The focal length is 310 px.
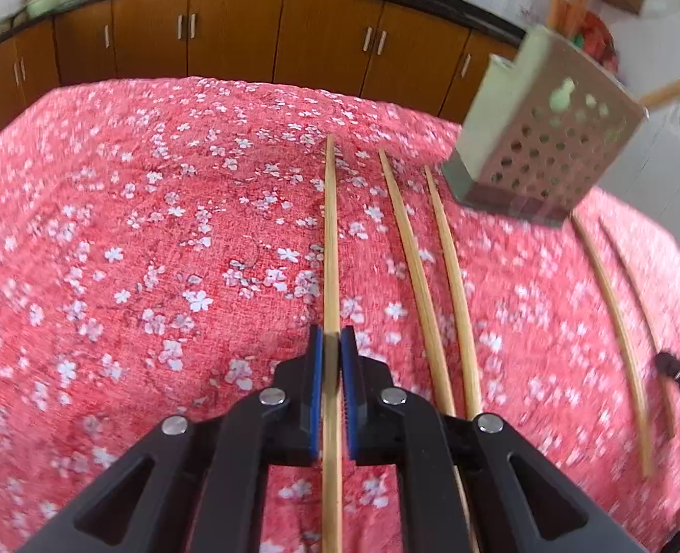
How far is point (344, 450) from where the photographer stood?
0.110 metres

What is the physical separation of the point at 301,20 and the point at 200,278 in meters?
1.254

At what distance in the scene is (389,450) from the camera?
63 mm

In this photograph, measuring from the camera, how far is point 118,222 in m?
0.145

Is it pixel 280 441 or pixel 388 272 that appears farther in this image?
pixel 388 272

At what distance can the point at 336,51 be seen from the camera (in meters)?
1.034

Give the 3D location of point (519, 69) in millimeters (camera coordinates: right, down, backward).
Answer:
(112, -124, -138)

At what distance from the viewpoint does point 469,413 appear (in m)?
0.124

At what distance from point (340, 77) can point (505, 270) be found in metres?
1.258

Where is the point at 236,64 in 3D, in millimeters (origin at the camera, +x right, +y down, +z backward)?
(-428, -878, -1036)

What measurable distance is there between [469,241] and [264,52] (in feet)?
4.125

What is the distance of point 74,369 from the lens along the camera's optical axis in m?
0.096

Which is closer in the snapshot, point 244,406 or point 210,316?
point 244,406

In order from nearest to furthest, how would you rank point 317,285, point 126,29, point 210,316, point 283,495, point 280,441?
point 280,441
point 283,495
point 210,316
point 317,285
point 126,29

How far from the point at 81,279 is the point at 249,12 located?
127.0 cm

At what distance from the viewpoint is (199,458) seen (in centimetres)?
5.7

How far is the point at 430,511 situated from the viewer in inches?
1.62
